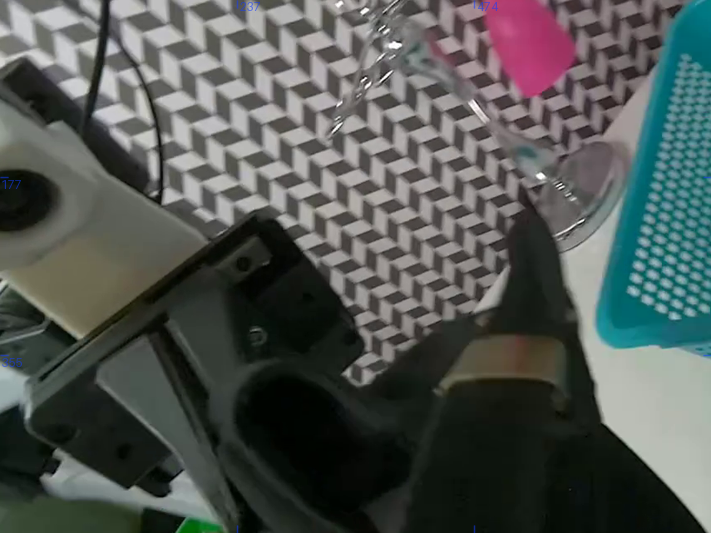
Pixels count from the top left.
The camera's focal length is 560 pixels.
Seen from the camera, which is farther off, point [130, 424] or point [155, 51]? point [155, 51]
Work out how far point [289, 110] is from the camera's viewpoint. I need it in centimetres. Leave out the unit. 70
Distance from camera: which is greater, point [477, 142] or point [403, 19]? point [477, 142]
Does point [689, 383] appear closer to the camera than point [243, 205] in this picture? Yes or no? yes
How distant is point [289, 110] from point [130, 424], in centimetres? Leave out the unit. 52
